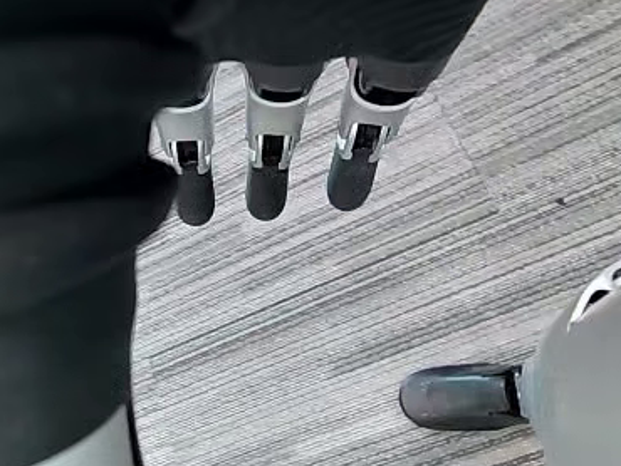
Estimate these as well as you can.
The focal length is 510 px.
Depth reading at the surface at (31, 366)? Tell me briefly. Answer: Estimated at 5.0 cm.
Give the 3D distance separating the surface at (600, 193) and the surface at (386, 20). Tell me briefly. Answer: 59.3 cm
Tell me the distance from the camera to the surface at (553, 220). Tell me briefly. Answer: Close to 60.5 cm.
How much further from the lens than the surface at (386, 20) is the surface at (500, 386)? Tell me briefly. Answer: 45.9 cm.
